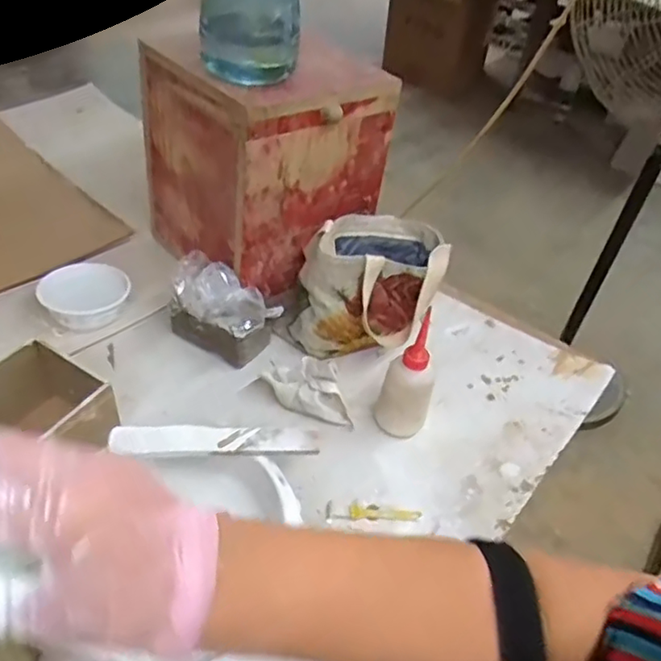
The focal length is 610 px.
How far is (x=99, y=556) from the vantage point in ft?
0.76

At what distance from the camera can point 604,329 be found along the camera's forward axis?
5.748 ft

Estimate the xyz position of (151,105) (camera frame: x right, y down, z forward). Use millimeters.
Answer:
(-246, -309, 843)

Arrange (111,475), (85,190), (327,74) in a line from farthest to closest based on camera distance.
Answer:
(85,190), (327,74), (111,475)

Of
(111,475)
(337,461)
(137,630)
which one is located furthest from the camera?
(337,461)

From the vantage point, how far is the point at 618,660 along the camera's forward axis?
0.25 meters

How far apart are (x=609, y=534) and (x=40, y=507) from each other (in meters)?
1.59

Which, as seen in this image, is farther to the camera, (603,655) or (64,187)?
(64,187)

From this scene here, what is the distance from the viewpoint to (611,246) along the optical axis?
4.753ft

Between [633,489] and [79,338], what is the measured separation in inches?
54.87

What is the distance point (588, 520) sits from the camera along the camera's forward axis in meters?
1.54

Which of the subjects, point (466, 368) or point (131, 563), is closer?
point (131, 563)

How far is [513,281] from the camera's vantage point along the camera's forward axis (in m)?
2.01

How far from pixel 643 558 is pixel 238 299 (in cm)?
126.5

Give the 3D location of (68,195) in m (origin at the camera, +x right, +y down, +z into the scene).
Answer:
(-0.445, -0.229, 1.043)

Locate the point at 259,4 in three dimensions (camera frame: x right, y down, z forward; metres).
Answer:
(-0.080, -0.371, 0.698)

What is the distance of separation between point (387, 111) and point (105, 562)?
730mm

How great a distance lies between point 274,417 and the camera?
2.435 ft

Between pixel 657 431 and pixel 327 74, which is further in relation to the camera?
pixel 657 431

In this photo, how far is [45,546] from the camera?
227mm

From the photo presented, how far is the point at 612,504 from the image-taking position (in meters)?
1.56

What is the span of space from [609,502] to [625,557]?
13.3 centimetres

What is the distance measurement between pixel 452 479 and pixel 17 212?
31.51 inches
